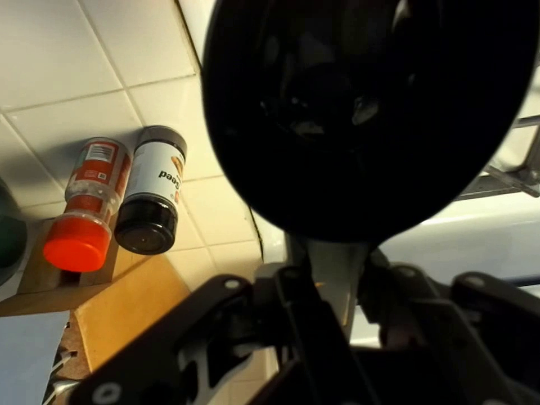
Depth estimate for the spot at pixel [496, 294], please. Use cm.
Approx. 11.6cm

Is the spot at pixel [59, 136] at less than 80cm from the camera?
Yes

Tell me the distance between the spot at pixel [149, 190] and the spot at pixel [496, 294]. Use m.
Approx. 0.253m

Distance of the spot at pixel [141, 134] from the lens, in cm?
Approx. 36.3cm

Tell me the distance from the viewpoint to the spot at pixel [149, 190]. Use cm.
Approx. 31.3cm

